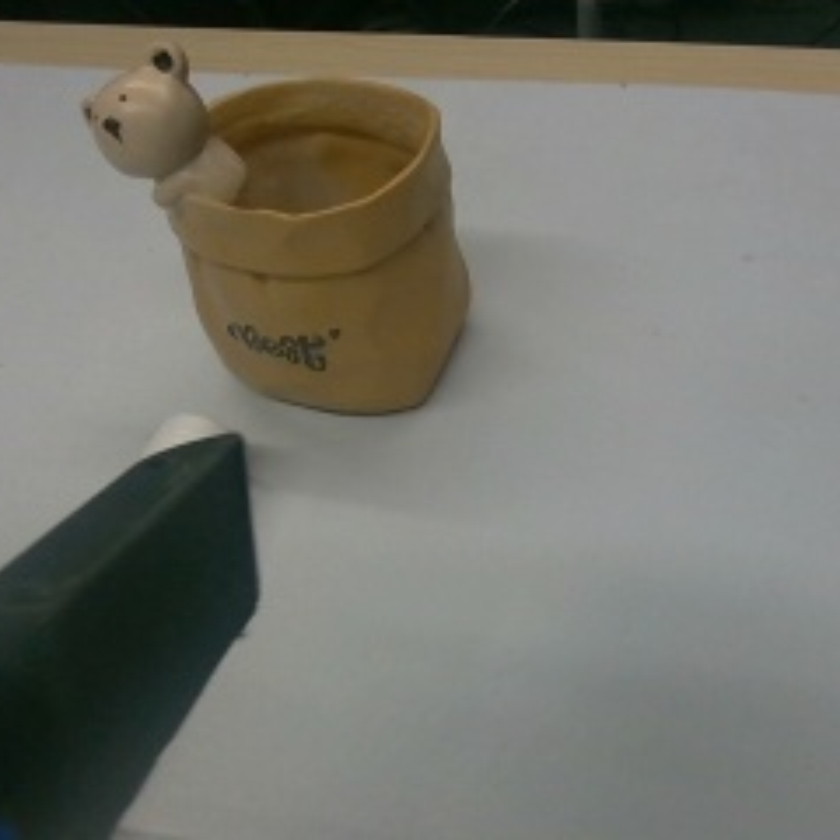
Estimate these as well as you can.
Quick one: is the tan cup at column 327, row 271 under 3.4 centimetres wide?
[a] No [b] Yes
Answer: [a]
Estimate the camera's range to the tan cup at column 327, row 271.
[a] 13.5 centimetres [b] 19.2 centimetres
Answer: [b]
